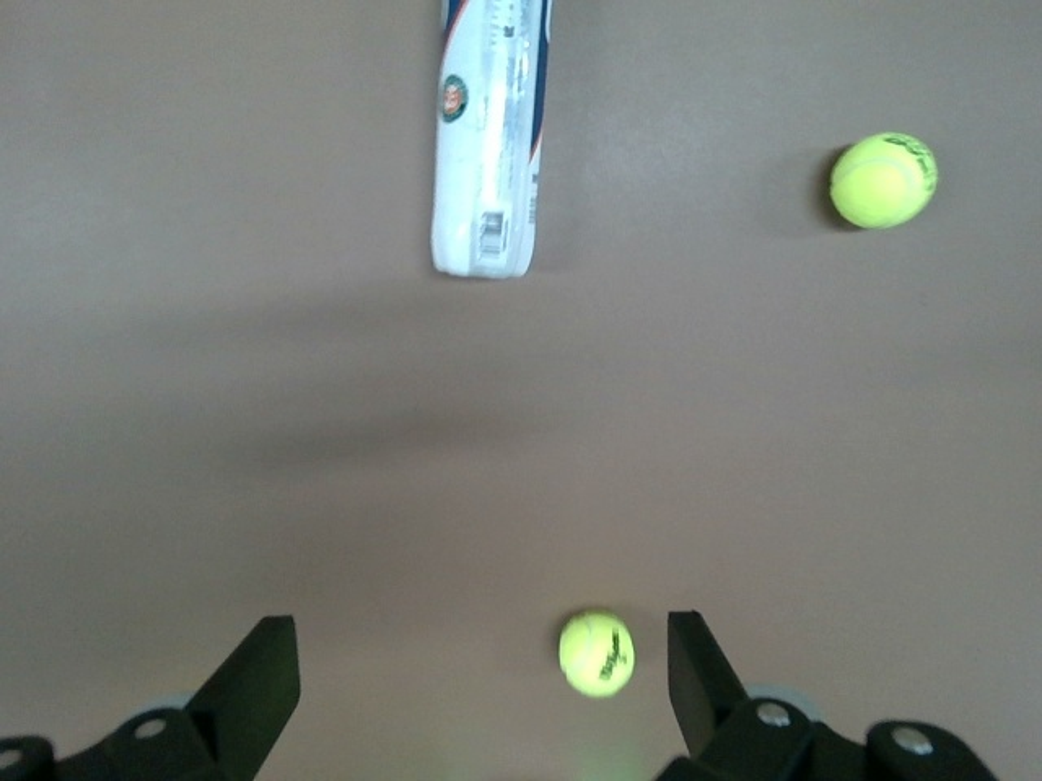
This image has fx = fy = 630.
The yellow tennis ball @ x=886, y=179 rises 5.8 cm from the table.
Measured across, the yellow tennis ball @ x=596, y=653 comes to 6.6 cm.
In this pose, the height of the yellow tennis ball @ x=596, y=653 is 6.1 cm.
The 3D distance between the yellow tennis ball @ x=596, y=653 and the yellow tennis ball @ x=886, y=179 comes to 43.5 cm.
